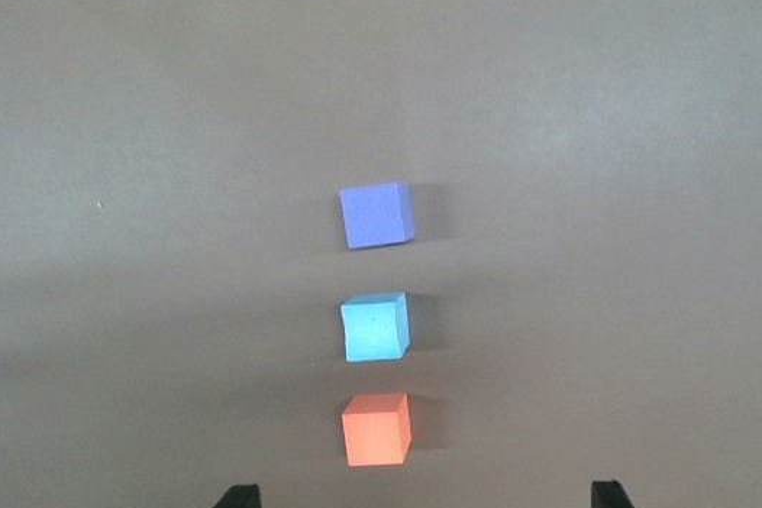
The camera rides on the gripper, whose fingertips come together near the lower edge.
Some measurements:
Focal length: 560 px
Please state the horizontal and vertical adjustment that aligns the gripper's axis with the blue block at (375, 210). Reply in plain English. Just 7.4 cm left and 9.1 cm up.
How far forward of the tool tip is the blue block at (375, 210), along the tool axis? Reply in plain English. Looks like 41.5 cm.
